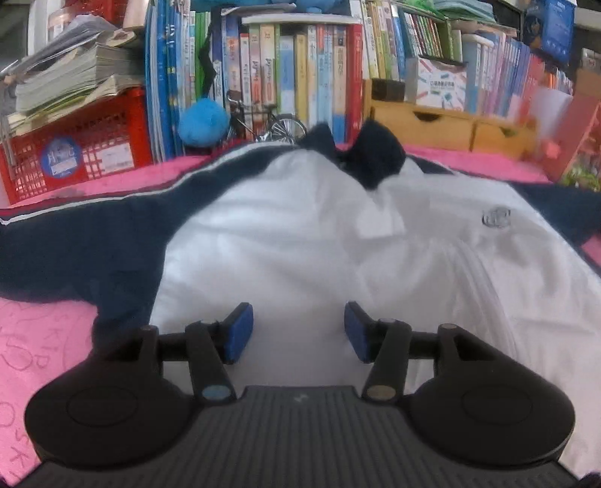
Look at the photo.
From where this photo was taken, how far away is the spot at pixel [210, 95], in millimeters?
approx. 379 mm
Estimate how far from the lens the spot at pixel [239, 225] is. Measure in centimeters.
approx. 20.1 cm
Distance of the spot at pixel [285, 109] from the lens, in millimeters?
approx. 447 mm
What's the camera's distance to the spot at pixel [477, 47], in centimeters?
approx. 38.5 cm
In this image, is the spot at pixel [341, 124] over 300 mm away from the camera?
yep
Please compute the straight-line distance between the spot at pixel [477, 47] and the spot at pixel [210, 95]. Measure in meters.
approx. 0.538 m
